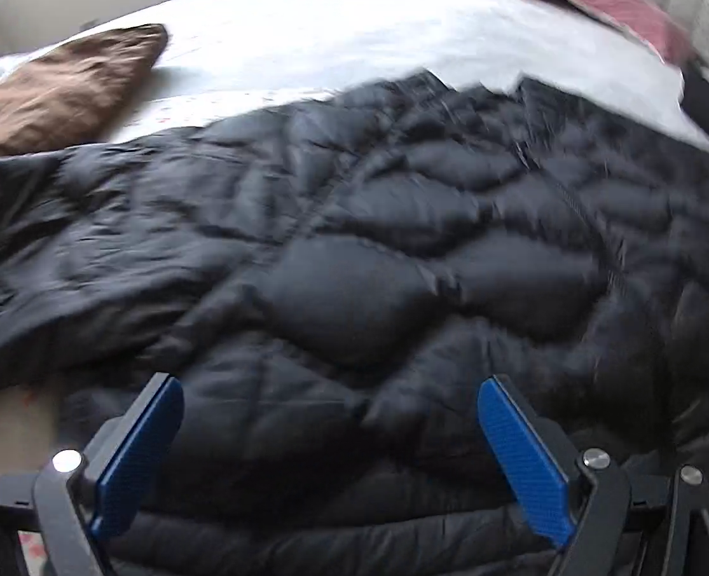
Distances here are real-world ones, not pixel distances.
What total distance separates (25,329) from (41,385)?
39 mm

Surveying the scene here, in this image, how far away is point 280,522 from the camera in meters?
0.117

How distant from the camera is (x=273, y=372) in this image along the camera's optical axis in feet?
0.468

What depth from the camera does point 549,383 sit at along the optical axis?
14.3 centimetres

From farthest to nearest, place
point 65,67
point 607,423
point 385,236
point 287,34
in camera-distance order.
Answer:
point 287,34
point 65,67
point 385,236
point 607,423

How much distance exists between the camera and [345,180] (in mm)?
221

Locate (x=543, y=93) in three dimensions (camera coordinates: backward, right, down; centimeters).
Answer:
(-33.1, 19.7, -19.7)

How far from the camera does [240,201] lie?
0.204m

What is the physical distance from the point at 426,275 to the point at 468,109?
0.202 meters

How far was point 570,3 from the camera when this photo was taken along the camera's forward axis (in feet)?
3.286

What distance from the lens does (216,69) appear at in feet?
1.407

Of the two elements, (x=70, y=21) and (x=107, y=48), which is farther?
(x=70, y=21)

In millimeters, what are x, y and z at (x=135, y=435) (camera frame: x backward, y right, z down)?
(-77, -51, 35)

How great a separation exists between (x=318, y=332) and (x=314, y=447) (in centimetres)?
4.4

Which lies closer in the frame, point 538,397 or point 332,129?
point 538,397

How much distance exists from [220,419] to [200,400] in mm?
11

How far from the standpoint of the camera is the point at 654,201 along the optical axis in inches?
8.48

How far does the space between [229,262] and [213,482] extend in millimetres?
99

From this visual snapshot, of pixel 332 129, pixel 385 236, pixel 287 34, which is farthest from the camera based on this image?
pixel 287 34

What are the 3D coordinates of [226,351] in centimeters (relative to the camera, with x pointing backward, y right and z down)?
(-14.6, -5.0, 2.5)

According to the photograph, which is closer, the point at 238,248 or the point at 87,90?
the point at 238,248

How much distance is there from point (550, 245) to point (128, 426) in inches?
7.79

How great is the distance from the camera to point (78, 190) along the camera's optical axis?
0.674 ft
